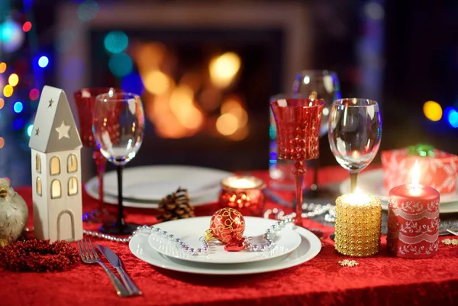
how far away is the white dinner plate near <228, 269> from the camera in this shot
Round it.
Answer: 1.28 meters
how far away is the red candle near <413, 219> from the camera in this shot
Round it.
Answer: 1.36 meters
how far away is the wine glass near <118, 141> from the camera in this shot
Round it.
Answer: 1.47 meters
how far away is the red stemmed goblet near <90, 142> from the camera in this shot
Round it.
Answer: 1.59 meters
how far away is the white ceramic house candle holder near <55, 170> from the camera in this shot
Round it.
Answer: 1.42 meters
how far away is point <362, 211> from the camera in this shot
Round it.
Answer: 1.37 meters
